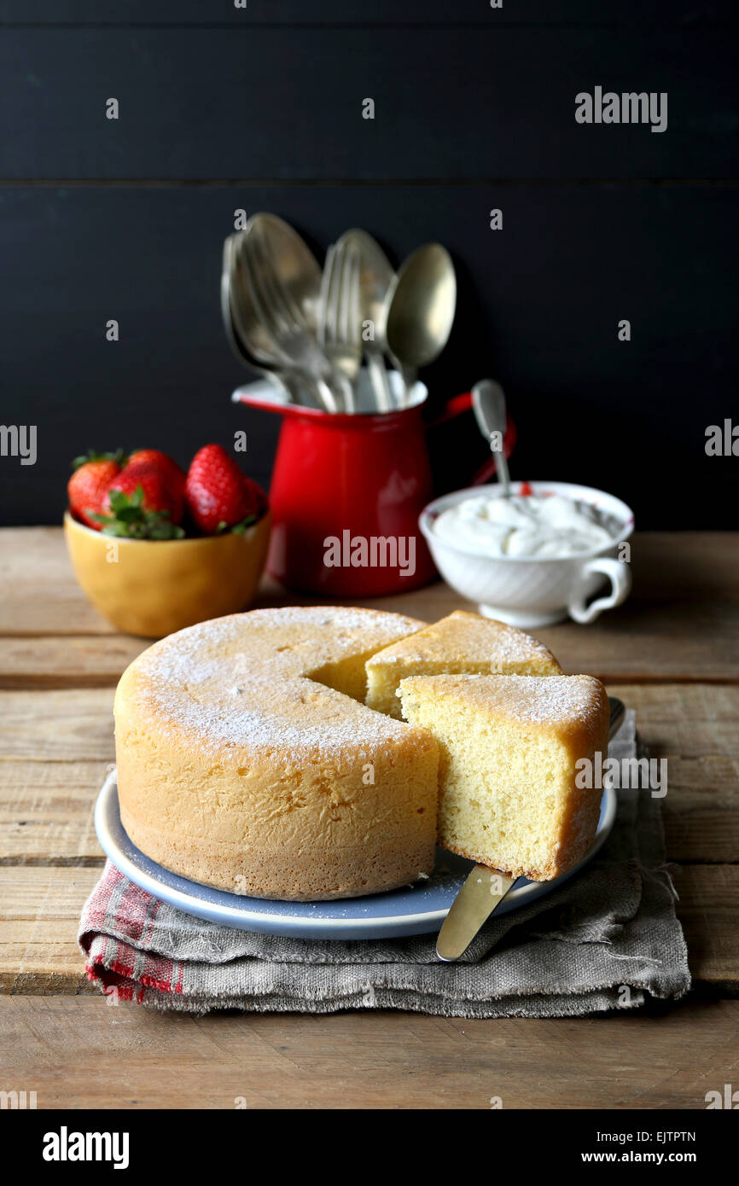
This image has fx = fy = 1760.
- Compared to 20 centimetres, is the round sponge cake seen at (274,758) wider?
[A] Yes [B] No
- [B] No
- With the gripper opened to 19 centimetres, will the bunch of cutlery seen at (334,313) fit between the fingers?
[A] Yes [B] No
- [A] Yes
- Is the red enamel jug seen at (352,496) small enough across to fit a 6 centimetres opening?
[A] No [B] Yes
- [A] No
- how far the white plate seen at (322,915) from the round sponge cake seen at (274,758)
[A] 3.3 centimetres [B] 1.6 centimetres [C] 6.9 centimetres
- [C] 6.9 centimetres
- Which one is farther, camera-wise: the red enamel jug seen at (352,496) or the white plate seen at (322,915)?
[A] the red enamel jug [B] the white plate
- [A] the red enamel jug
